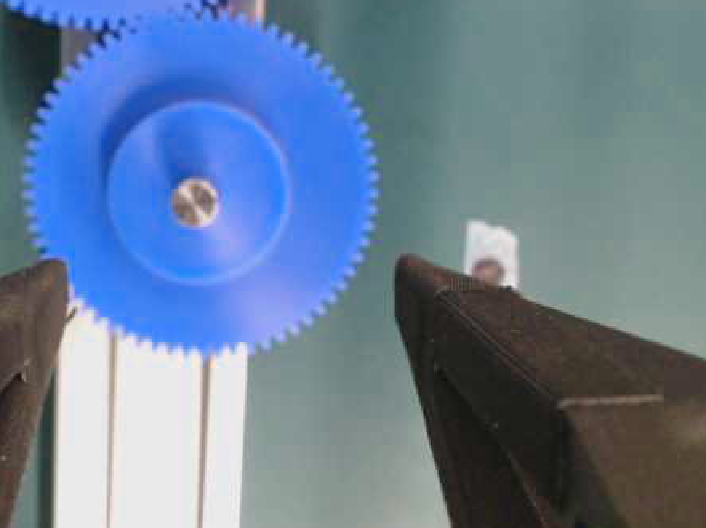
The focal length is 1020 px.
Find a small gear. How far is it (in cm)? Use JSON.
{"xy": [200, 183], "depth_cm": 27.0}
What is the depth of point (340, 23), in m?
0.343
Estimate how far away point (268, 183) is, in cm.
28.9
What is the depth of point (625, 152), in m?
0.351
